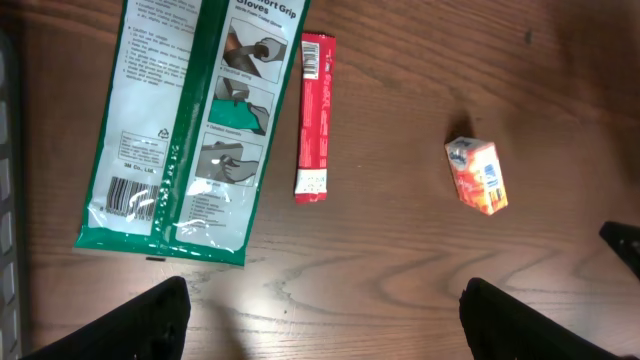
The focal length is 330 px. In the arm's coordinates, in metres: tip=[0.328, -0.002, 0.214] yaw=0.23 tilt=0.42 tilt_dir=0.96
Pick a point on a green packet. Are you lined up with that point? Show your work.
Green packet: at (203, 61)
Spot straight below the gripper: (248, 178)
Error right in the picture ≈ -0.033 m
Error up in the picture ≈ 0.097 m
Picture right, in the arm's axes = (cos(yaw), sin(yaw)) = (cos(0.23), sin(0.23)) = (0.974, 0.228)
Picture up, in the arm's axes = (-sin(yaw), cos(yaw)) = (-0.228, 0.974)
Move = error right × picture right + error up × picture up = -0.033 × (0.974, 0.228) + 0.097 × (-0.228, 0.974) = (-0.054, 0.087) m
Target = tip + move = (0.328, -0.002) + (-0.054, 0.087) = (0.274, 0.085) m
Distance to move = √((-0.054)² + 0.087²) = 0.102 m
Lined up (within 0.02 m)? 0.102 ≥ 0.02, so no
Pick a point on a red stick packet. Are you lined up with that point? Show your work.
Red stick packet: at (318, 44)
Spot straight below the gripper: (248, 178)
Error right in the picture ≈ 0.066 m
Error up in the picture ≈ 0.119 m
Picture right, in the arm's axes = (cos(yaw), sin(yaw)) = (cos(0.23), sin(0.23)) = (0.974, 0.228)
Picture up, in the arm's axes = (-sin(yaw), cos(yaw)) = (-0.228, 0.974)
Move = error right × picture right + error up × picture up = 0.066 × (0.974, 0.228) + 0.119 × (-0.228, 0.974) = (0.037, 0.131) m
Target = tip + move = (0.328, -0.002) + (0.037, 0.131) = (0.365, 0.129) m
Distance to move = √(0.037² + 0.131²) = 0.136 m
Lined up (within 0.02 m)? 0.136 ≥ 0.02, so no
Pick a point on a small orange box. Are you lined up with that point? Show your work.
Small orange box: at (472, 154)
Spot straight below the gripper: (248, 178)
Error right in the picture ≈ 0.216 m
Error up in the picture ≈ 0.018 m
Picture right, in the arm's axes = (cos(yaw), sin(yaw)) = (cos(0.23), sin(0.23)) = (0.974, 0.228)
Picture up, in the arm's axes = (-sin(yaw), cos(yaw)) = (-0.228, 0.974)
Move = error right × picture right + error up × picture up = 0.216 × (0.974, 0.228) + 0.018 × (-0.228, 0.974) = (0.206, 0.067) m
Target = tip + move = (0.328, -0.002) + (0.206, 0.067) = (0.534, 0.065) m
Distance to move = √(0.206² + 0.067²) = 0.217 m
Lined up (within 0.02 m)? 0.217 ≥ 0.02, so no
